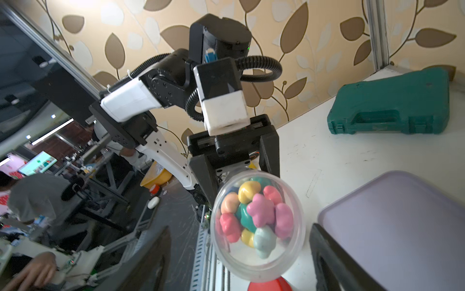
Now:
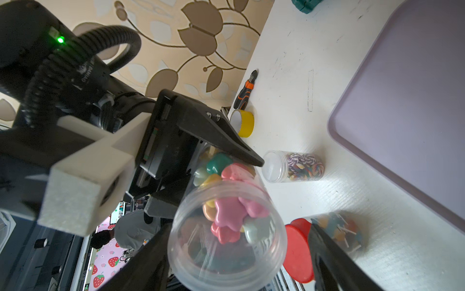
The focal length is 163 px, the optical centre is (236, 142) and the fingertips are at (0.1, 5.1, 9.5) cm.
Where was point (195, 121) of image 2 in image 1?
[272, 144]
